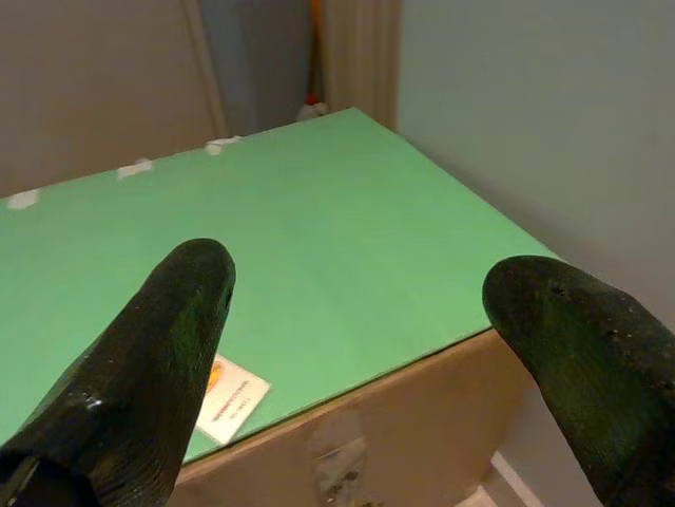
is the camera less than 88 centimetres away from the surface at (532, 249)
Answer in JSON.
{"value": true}
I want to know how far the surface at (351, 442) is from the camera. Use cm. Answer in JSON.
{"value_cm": 32.6}
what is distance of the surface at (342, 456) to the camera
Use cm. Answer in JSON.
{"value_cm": 33.0}
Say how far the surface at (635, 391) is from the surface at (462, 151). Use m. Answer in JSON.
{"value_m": 0.450}
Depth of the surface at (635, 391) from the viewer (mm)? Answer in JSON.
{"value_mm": 61}
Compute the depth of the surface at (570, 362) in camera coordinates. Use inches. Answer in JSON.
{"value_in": 2.9}
